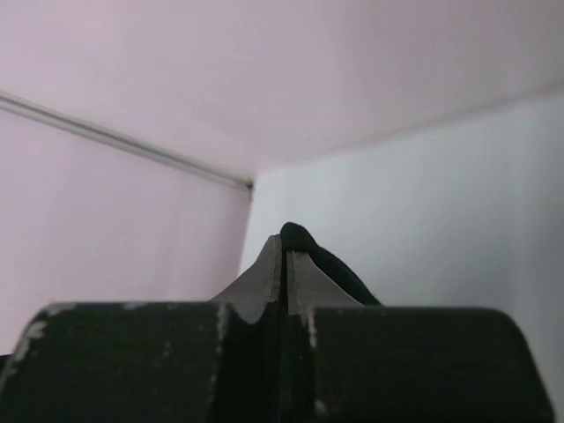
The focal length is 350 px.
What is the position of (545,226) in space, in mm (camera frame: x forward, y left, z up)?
(397, -317, -18)

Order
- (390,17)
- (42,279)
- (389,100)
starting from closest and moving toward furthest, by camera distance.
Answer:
(390,17)
(389,100)
(42,279)

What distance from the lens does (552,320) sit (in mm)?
367

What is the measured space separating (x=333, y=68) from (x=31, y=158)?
65.8 centimetres

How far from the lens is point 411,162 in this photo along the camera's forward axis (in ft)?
1.842

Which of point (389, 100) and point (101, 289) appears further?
point (101, 289)

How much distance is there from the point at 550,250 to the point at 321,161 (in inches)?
17.19

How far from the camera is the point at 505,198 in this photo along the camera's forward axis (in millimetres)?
437

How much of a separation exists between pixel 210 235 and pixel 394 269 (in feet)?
1.883

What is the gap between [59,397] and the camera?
0.035 meters

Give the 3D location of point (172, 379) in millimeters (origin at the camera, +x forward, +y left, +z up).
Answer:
(37, 11, -18)

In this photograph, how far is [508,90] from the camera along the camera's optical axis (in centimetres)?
41.3

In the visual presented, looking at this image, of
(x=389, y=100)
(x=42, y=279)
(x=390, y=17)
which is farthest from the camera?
(x=42, y=279)

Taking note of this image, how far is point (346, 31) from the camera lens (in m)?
0.360

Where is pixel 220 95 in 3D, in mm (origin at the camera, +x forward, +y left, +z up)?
(512, 83, 171)

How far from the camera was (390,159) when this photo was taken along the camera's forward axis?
59.5 centimetres

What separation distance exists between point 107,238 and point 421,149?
692mm

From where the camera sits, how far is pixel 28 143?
72.4 cm

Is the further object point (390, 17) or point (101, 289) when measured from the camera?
point (101, 289)

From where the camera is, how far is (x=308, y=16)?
34.8 cm

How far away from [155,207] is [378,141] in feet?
1.876

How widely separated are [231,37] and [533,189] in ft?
1.337

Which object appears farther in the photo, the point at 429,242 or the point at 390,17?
the point at 429,242
